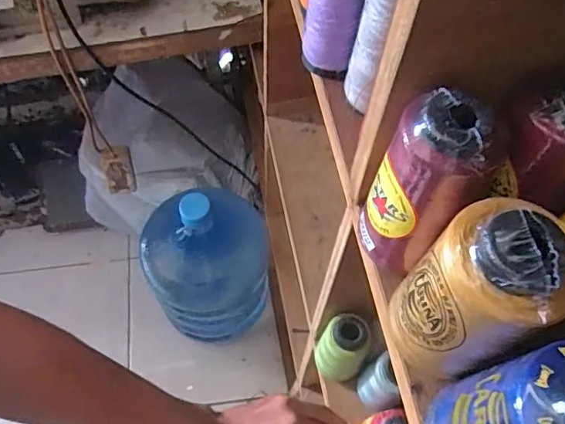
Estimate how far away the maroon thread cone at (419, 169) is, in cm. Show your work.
Edge pixels: (469, 95), (391, 272)
Actual size ≈ 9.4 cm
Apparent size = sqrt((469 - 391)^2 + (272 - 95)^2) = 193 px
Focal length ≈ 500 px
Depth = focal length * actual size / apparent size = 500 * 9.4 / 193 = 24.4 cm
